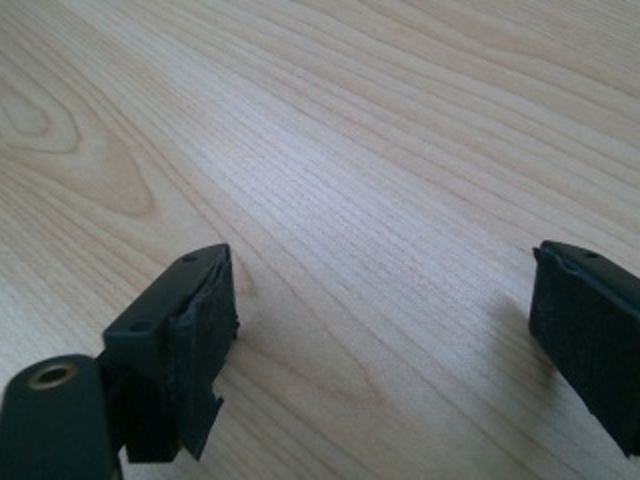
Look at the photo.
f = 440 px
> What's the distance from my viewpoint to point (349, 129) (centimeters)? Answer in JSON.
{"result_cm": 13.8}
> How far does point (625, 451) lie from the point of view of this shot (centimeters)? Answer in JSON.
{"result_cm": 6.4}
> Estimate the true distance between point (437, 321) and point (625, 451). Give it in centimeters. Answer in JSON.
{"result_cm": 4.8}
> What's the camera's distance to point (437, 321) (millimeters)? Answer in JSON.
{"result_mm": 107}
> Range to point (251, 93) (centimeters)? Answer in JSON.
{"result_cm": 14.8}
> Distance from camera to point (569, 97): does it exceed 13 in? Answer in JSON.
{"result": false}
